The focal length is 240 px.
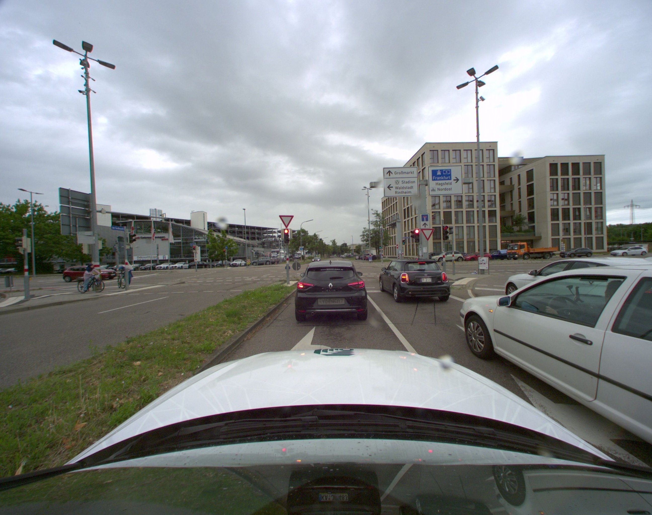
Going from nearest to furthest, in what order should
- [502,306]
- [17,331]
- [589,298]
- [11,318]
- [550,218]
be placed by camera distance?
1. [589,298]
2. [502,306]
3. [17,331]
4. [11,318]
5. [550,218]

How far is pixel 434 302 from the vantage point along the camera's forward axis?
7.70 m

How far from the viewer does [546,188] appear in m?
57.7

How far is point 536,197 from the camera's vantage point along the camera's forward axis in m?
60.5

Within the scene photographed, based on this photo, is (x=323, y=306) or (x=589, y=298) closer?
(x=589, y=298)

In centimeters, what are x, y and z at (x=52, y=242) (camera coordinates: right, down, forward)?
(-4615, -224, 4049)

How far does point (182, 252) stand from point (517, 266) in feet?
227

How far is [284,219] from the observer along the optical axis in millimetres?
13841

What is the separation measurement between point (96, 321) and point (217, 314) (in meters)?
3.39

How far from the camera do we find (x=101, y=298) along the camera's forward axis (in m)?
10.8

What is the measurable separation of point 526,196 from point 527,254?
1434 inches

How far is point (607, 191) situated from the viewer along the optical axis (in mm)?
57836

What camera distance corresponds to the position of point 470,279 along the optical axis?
14328 mm

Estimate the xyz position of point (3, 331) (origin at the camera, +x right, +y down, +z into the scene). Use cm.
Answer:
(-770, 176, 574)

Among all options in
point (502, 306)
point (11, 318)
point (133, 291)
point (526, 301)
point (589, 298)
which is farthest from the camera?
point (133, 291)

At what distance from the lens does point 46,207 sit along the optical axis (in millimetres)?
42131

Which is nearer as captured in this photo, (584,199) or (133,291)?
(133,291)

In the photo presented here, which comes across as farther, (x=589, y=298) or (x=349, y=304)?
(x=349, y=304)

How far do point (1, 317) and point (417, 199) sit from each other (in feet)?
58.3

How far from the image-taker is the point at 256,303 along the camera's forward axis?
748 cm

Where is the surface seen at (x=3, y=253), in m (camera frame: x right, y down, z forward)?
(-51.24, -0.42, 38.28)

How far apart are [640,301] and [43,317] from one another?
12119 millimetres

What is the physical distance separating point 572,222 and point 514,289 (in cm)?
7767
